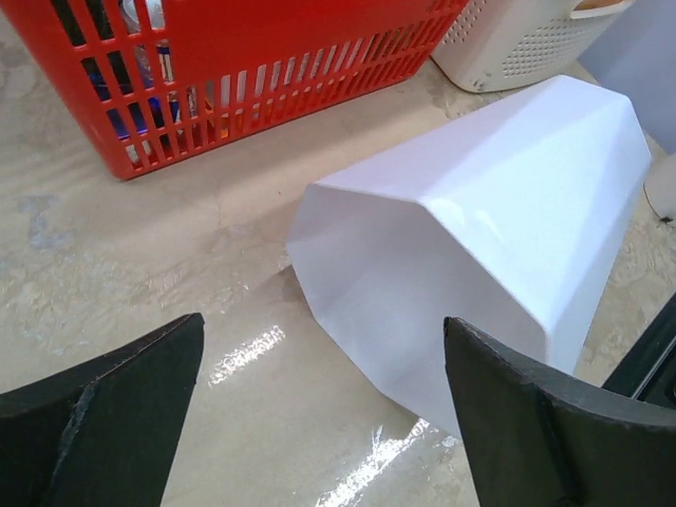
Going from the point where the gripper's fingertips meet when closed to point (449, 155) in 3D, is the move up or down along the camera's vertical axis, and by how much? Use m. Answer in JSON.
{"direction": "up", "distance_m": 0.087}

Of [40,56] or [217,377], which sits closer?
[40,56]

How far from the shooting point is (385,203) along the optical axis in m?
0.223

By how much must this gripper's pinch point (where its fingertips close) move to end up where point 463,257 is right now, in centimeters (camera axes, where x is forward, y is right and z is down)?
(5.7, 6.7, -2.4)

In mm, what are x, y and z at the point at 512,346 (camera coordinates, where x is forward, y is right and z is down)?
(215, 88, 47)

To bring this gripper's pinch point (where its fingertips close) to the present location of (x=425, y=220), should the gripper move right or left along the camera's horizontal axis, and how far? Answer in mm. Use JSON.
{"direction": "right", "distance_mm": 49}

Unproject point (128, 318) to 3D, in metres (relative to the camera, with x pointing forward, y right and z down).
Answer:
(0.339, -0.179, 0.051)

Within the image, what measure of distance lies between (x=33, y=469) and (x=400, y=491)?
0.335 meters

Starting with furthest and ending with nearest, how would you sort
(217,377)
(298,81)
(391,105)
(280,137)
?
(391,105)
(280,137)
(298,81)
(217,377)

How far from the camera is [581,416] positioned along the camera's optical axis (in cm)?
6.4

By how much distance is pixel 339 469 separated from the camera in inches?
13.25

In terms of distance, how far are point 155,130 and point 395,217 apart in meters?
0.226

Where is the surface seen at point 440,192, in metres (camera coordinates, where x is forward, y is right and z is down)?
(0.214, 0.050, -0.033)

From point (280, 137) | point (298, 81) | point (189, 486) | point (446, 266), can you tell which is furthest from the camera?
point (280, 137)

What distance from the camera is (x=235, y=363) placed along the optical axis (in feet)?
1.138

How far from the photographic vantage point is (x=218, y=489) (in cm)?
30.9

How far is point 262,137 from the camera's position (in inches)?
17.36

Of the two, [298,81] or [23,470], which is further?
[298,81]

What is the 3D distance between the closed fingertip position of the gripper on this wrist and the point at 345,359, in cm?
23.5

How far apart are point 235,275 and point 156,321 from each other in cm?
7.6

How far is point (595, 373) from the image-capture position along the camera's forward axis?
43.8 cm

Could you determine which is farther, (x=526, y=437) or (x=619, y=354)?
(x=619, y=354)

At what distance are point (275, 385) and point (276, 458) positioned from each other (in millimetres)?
57

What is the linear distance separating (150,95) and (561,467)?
324mm

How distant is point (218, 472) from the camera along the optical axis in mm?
313

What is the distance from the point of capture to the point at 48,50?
8.75 inches

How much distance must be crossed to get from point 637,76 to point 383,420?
674 millimetres
